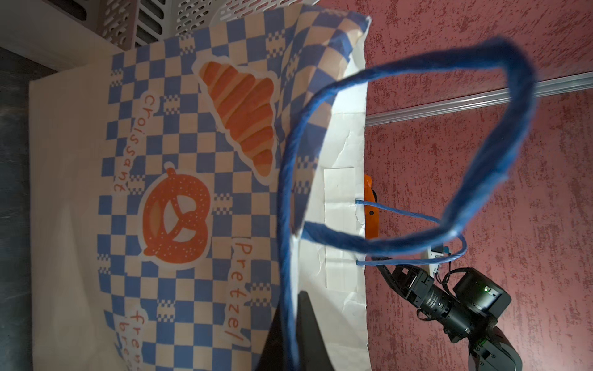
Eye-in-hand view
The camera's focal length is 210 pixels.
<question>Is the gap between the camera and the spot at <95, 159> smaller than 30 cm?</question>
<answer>Yes</answer>
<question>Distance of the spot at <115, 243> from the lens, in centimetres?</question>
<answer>15.8</answer>
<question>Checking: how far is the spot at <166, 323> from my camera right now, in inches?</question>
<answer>5.8</answer>
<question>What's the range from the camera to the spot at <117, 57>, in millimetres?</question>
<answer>165</answer>
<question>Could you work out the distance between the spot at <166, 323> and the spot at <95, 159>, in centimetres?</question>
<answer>13.1</answer>
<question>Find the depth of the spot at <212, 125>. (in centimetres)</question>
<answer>14.1</answer>
